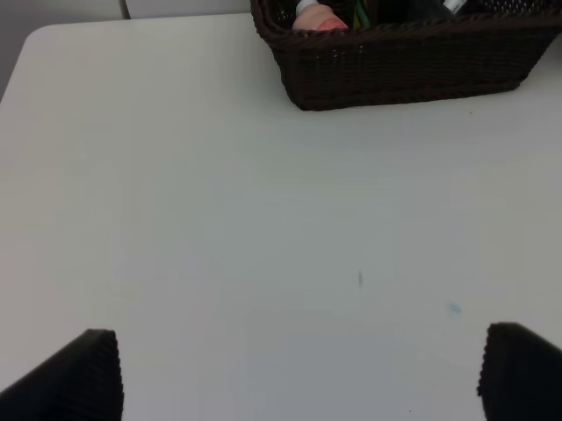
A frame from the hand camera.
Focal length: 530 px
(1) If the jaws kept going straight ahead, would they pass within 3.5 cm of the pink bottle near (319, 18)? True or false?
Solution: False
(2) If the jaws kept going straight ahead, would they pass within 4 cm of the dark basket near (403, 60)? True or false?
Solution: False
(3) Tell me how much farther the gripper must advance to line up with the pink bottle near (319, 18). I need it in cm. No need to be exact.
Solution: Something like 42 cm.
